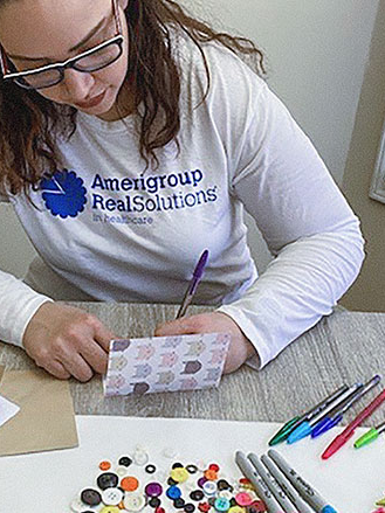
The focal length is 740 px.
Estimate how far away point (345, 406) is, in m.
0.839
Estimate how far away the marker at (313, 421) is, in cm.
81.6
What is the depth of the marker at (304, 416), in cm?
81.5
